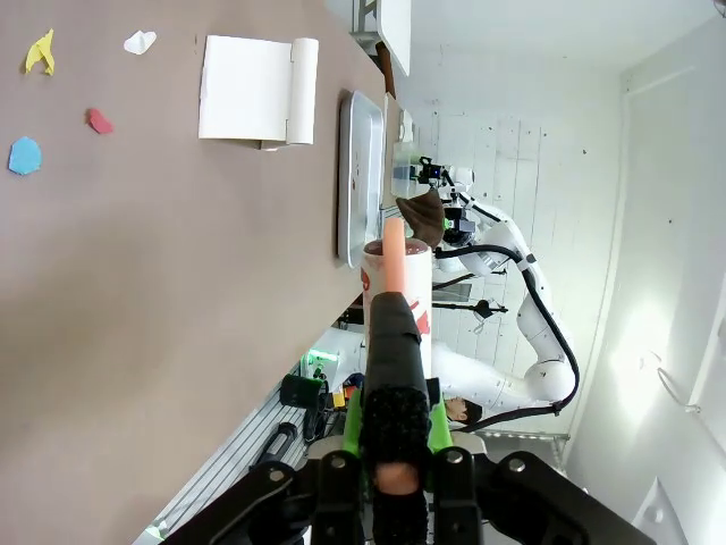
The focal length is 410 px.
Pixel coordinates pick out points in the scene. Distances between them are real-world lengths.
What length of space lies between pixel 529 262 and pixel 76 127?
105.9 centimetres

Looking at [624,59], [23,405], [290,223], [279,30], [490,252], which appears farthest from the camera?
[624,59]

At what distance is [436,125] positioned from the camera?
12.117ft

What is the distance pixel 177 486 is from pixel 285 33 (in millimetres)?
553

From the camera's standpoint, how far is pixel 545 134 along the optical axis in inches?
136.00

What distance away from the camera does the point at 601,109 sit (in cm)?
322.6

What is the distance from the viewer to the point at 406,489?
4.30 inches

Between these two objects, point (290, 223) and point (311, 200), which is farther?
point (311, 200)

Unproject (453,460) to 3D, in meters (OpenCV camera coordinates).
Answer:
(0.024, 0.049, 0.102)

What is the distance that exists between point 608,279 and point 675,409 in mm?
1765

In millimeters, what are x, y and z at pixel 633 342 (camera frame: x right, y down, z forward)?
(2287, 541, 2935)

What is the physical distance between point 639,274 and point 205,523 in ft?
12.308

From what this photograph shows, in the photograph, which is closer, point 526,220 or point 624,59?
point 624,59

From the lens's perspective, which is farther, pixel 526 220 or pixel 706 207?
pixel 526 220

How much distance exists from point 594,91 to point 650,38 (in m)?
1.026

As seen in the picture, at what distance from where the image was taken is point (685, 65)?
198.4 cm

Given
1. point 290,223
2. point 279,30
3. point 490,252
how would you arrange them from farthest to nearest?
point 490,252, point 290,223, point 279,30

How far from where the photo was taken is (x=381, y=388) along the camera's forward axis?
0.403 ft

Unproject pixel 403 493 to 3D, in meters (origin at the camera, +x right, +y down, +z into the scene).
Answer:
(0.012, 0.063, 0.109)

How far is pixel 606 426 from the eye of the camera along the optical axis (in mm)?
3195

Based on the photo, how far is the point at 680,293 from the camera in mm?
2270

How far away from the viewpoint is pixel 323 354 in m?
1.087

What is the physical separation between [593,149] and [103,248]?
4086mm
